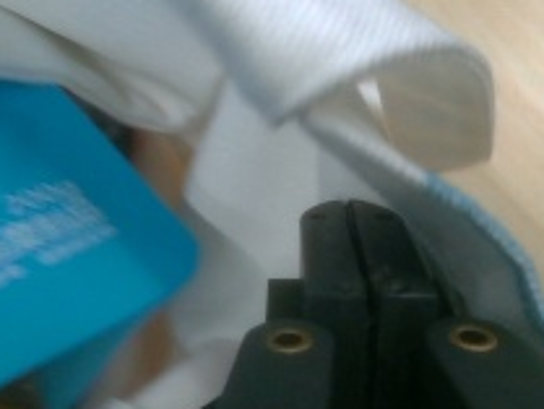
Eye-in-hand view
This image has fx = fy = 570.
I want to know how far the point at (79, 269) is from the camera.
102 mm.
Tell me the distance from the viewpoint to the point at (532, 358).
64 mm.
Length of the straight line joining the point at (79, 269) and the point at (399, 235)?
56 mm.
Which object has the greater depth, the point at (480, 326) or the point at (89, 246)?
The point at (89, 246).
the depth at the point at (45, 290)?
98 mm.
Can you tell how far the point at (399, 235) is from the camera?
90 mm.
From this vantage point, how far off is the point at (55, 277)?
100 mm.
